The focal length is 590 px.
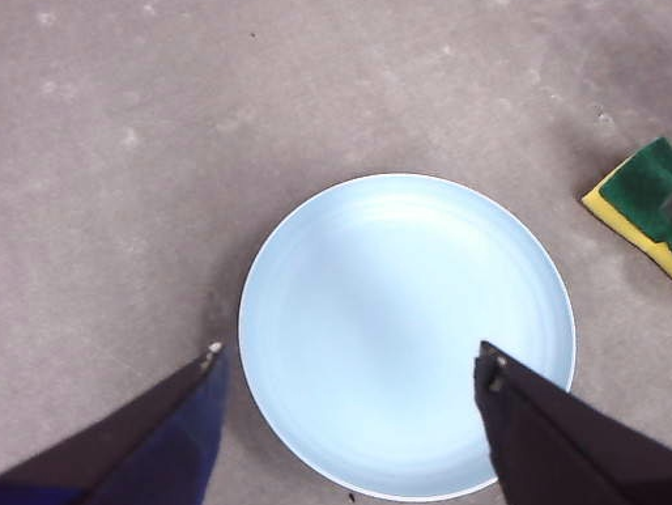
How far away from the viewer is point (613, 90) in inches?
18.14

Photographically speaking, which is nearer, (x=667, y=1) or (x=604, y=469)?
(x=604, y=469)

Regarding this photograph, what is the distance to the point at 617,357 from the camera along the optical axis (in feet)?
1.222

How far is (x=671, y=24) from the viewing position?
19.29 inches

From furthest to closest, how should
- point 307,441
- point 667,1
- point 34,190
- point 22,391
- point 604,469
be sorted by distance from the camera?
point 667,1
point 34,190
point 22,391
point 307,441
point 604,469

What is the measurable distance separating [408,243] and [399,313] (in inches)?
1.94

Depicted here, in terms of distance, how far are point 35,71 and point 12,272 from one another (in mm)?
172

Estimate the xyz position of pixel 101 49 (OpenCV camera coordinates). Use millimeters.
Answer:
(-187, -163, 479)

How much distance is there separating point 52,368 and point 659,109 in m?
0.467

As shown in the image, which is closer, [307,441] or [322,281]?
[307,441]

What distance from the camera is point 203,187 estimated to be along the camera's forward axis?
42.5 centimetres

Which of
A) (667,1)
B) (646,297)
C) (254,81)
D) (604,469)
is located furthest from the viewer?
(667,1)

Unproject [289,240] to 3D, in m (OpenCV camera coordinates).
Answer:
(-0.030, -0.008, 0.388)

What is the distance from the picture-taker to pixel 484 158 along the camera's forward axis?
1.427 feet

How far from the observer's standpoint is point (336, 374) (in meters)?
0.363

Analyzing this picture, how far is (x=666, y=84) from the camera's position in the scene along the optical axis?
0.463 metres

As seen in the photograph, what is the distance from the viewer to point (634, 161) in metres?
0.389

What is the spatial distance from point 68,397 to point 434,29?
0.384 m

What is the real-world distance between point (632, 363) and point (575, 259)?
75 millimetres

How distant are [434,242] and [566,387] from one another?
0.121m

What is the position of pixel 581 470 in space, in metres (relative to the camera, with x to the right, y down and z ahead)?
(0.035, 0.031, 0.084)

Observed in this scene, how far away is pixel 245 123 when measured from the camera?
44.9 centimetres

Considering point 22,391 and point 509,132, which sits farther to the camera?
point 509,132
